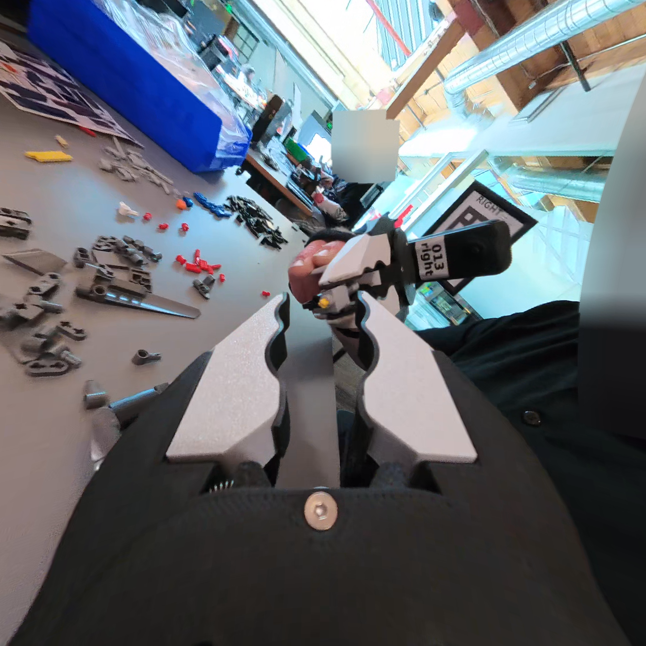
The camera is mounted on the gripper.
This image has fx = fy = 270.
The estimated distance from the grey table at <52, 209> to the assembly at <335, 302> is 9.6 inches.
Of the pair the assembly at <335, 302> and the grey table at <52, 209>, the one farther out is the grey table.
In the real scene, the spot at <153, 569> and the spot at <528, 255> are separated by 186.3 inches, point to point.
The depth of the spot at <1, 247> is 6.7 inches.
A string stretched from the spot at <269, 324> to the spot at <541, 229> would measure 194.5 inches.
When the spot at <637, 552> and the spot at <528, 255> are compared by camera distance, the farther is the spot at <528, 255>.
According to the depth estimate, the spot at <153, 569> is 1.7 inches from the camera.
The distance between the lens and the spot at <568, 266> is 135.6 inches.
